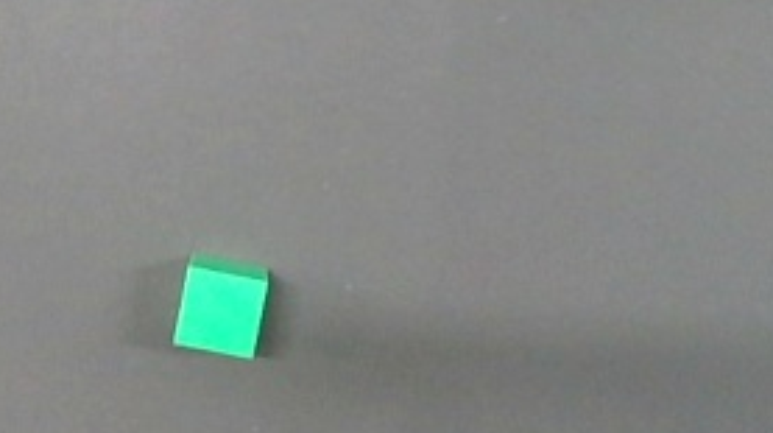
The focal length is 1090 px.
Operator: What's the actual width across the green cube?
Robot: About 0.036m.
